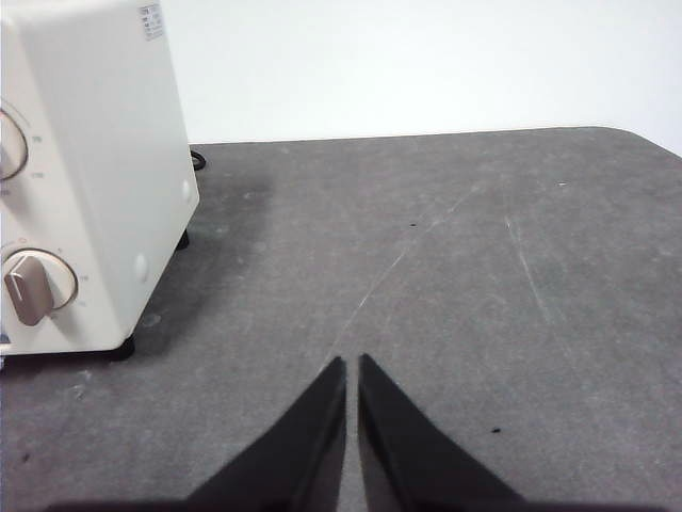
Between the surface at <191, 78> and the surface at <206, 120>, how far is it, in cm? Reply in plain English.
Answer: Straight-line distance, the surface at <206, 120> to the surface at <191, 78>: 5.7 cm.
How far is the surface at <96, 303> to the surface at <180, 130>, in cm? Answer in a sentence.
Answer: The Euclidean distance from the surface at <96, 303> to the surface at <180, 130> measures 18.5 cm.
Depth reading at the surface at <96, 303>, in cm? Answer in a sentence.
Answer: The distance between the lens and the surface at <96, 303> is 26.4 cm.
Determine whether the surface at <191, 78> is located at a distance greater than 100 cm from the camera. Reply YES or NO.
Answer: NO.
